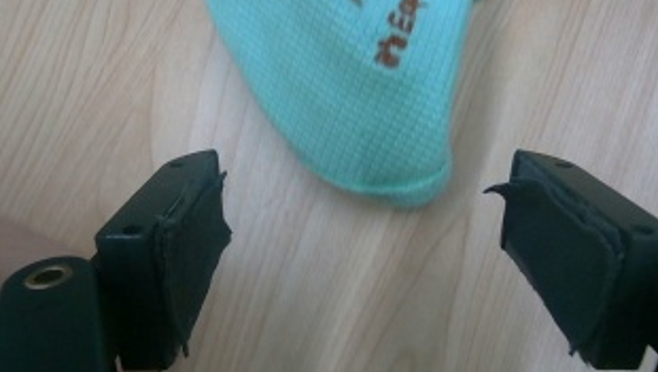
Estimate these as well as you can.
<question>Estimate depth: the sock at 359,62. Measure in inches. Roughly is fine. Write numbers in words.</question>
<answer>Five inches.</answer>
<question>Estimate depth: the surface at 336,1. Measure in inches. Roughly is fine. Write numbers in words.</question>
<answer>Five inches.</answer>
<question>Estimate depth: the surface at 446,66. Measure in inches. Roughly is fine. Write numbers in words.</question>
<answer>Five inches.</answer>
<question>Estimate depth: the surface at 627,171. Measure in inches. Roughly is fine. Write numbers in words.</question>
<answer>Six inches.</answer>
